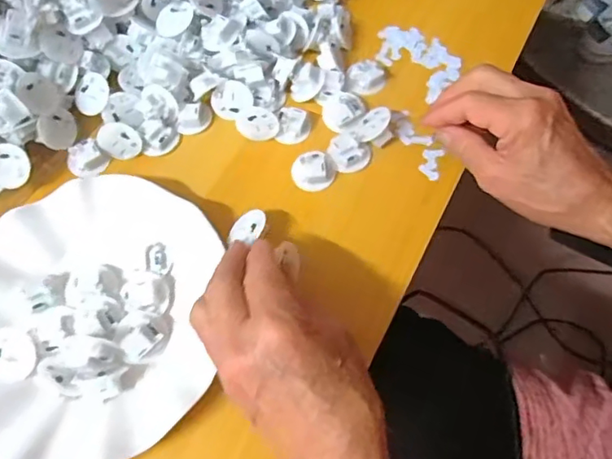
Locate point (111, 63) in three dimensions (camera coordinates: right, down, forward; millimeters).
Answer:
(-160, -138, 447)

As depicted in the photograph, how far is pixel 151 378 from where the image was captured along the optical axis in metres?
0.36

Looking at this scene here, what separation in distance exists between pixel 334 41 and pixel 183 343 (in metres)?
0.26

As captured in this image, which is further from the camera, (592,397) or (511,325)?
(511,325)

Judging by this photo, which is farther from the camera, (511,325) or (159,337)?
(511,325)

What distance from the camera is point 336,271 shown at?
0.39 m

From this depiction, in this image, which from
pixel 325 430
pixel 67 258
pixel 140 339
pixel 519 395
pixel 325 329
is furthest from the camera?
pixel 519 395

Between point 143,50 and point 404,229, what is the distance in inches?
9.95

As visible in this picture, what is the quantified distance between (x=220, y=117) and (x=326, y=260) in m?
0.15

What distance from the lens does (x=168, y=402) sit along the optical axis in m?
0.35

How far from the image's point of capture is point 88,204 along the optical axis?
404 mm

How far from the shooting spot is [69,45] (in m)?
0.42

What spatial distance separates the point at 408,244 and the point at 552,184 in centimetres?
11.8

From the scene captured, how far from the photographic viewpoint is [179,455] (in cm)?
34.6

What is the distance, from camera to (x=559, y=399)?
1.477 feet

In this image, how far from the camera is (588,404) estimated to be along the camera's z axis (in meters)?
0.45

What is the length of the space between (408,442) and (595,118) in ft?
2.47

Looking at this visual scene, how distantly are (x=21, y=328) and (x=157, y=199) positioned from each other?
11.7 centimetres

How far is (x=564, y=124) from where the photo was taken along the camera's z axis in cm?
33.9

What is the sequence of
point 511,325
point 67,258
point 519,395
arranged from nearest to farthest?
point 67,258 → point 519,395 → point 511,325

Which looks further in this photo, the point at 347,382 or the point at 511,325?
the point at 511,325

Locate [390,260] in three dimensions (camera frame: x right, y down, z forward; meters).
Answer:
(0.063, 0.022, 0.423)

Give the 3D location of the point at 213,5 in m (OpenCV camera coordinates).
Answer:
(-0.075, -0.183, 0.435)
